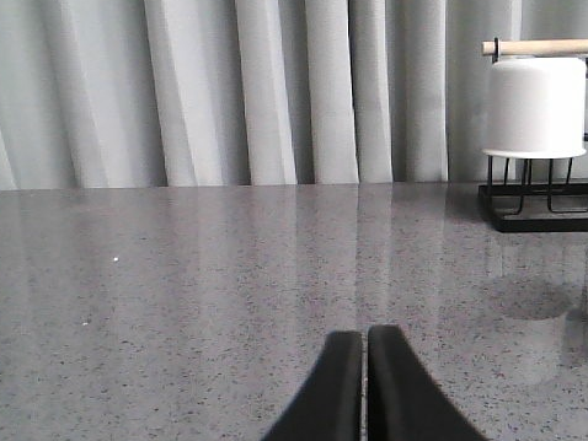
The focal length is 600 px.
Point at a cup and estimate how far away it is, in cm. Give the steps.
Position in the image: (538, 93)
Edge pixels: (554, 58), (554, 157)
Size in the image = 157 - 58 = 99 px
Physical size ≈ 8.7 cm
Depth = focal length · physical size / size in the image = 600 · 8.7 / 99 = 52.7 cm
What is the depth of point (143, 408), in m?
0.330
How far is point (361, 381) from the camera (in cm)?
9.8
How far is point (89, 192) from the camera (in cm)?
76.5
